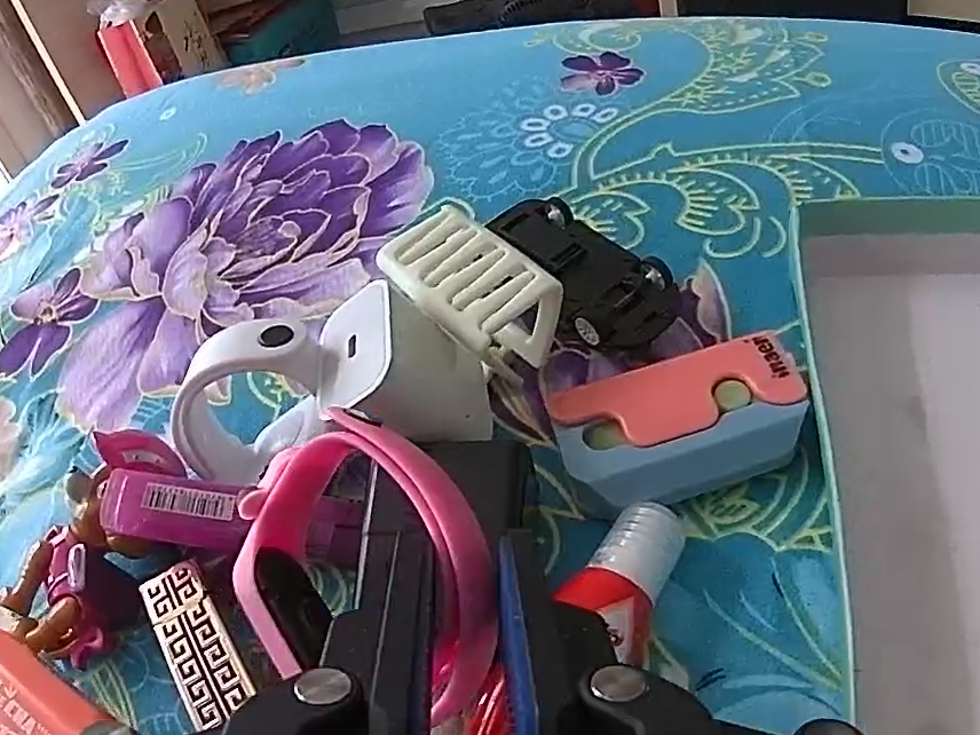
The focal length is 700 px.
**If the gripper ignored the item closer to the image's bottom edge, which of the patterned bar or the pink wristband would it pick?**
the pink wristband

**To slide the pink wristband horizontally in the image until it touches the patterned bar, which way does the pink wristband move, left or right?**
left

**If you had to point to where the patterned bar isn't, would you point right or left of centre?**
right

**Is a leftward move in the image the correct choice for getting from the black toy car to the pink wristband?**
yes

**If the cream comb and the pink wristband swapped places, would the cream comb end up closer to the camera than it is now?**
yes

